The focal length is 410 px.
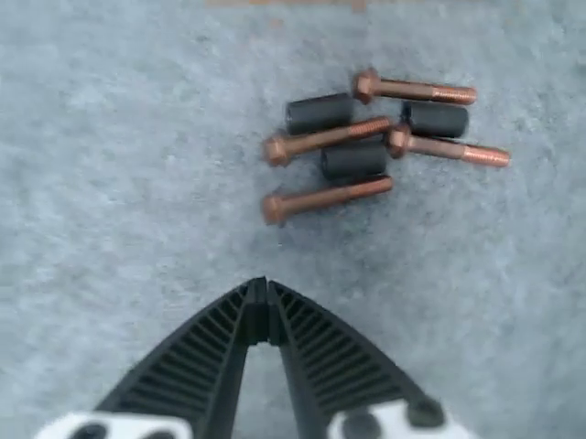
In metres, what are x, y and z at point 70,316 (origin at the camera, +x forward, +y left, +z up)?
(0.213, 0.114, -0.050)

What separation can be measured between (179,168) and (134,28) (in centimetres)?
8.7

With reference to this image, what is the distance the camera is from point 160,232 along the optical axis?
8.77 inches

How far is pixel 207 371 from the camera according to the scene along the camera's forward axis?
9.2 centimetres

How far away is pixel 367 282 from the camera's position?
23.1 cm

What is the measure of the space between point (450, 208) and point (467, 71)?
8.7cm

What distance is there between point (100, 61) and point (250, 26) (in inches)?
3.46

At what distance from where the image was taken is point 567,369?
23.7cm

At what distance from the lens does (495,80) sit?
10.07 inches

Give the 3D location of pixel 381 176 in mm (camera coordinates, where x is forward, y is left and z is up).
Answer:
(235, -51, 25)

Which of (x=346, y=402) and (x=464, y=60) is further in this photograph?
(x=464, y=60)

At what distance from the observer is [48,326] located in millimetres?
211

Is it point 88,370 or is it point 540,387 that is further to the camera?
point 540,387

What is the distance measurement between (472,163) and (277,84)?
0.124 metres

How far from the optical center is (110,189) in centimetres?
22.3

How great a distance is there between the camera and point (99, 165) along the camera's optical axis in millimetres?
224

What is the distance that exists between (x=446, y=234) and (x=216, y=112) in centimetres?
14.9

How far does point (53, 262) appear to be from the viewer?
0.707 feet

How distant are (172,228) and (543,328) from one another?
0.218 metres

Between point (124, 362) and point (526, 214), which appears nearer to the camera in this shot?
point (124, 362)

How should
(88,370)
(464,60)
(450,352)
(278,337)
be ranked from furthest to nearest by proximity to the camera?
(464,60) → (450,352) → (88,370) → (278,337)

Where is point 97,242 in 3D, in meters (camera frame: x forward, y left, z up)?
(0.219, 0.103, -0.012)

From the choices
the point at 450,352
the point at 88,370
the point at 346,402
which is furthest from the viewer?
the point at 450,352
